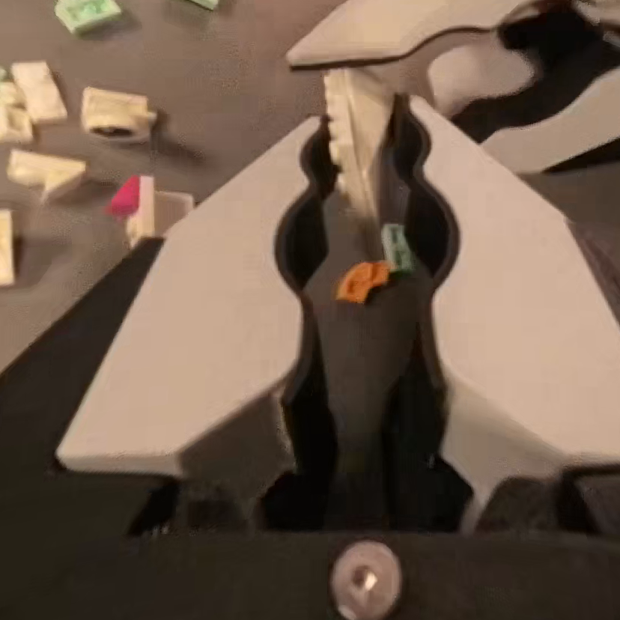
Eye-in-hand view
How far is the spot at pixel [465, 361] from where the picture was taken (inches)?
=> 3.0
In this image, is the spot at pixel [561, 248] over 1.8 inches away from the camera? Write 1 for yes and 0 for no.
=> 1
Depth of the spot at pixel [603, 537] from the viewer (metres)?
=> 0.061
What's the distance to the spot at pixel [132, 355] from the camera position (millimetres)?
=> 80
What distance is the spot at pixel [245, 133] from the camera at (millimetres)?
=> 185
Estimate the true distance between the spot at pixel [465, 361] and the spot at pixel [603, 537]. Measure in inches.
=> 0.9
